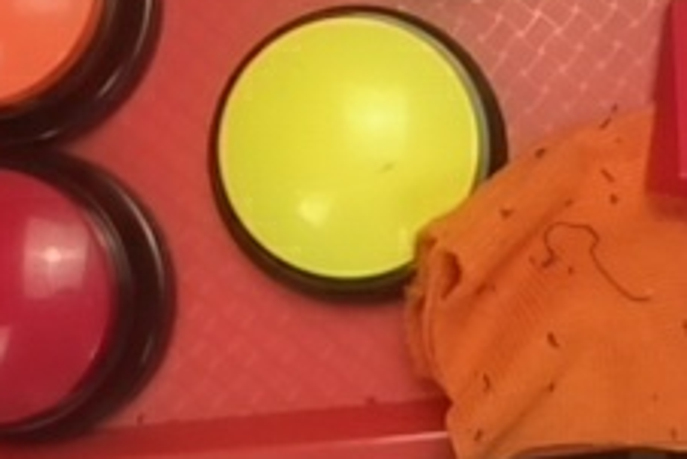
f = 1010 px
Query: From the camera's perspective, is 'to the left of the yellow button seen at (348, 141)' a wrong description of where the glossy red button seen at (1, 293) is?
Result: No.
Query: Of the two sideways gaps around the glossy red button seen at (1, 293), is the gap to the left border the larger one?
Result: No.
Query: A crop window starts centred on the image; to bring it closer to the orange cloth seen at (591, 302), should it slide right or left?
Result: Right.
